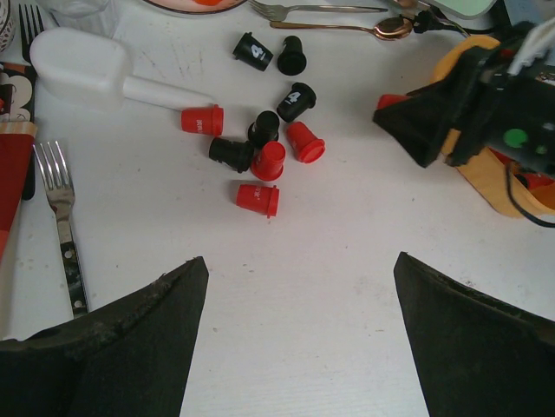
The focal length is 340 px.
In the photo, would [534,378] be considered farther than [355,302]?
No

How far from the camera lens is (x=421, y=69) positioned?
1.644 feet

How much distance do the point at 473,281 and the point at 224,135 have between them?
35.7 centimetres

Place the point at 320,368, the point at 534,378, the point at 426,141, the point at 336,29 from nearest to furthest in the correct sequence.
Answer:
the point at 534,378, the point at 426,141, the point at 320,368, the point at 336,29

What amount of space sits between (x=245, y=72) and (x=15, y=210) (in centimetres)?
28.9

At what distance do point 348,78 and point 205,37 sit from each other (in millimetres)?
194

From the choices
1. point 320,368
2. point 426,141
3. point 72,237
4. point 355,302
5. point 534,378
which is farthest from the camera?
point 355,302

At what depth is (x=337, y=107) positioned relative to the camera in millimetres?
446

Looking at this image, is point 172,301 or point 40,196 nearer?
point 172,301

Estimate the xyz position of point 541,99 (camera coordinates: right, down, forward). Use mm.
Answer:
(186, -78, 237)

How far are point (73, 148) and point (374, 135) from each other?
0.356m

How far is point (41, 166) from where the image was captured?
1.090ft

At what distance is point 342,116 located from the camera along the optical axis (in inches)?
17.46

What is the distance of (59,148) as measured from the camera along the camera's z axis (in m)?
0.346

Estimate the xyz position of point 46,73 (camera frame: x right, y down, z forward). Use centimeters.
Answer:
(-22.7, -13.3, 32.9)

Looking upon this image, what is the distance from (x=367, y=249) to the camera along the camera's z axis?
15.80 inches

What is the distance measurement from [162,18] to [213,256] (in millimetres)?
303

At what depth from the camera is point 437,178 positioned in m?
0.454

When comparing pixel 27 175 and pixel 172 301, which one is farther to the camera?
pixel 27 175

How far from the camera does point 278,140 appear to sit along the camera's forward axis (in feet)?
1.346

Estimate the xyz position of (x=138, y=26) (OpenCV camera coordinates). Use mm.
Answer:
(-170, -222, 408)

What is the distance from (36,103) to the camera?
0.354 meters

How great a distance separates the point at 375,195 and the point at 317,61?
0.650 feet
